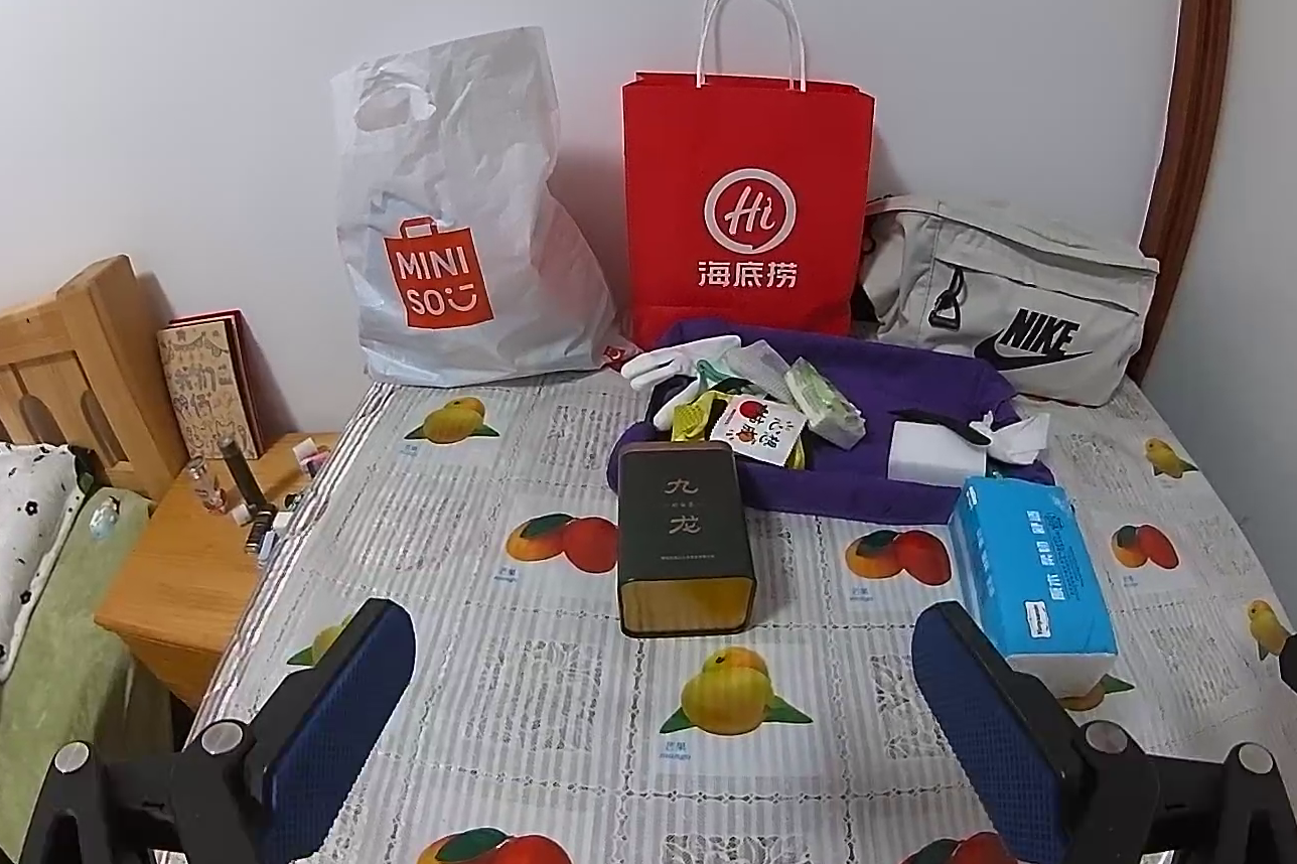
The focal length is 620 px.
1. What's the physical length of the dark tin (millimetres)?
132 mm, roughly.
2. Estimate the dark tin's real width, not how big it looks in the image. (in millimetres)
Just about 78 mm.
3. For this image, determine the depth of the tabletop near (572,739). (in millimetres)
Roughly 322 mm.
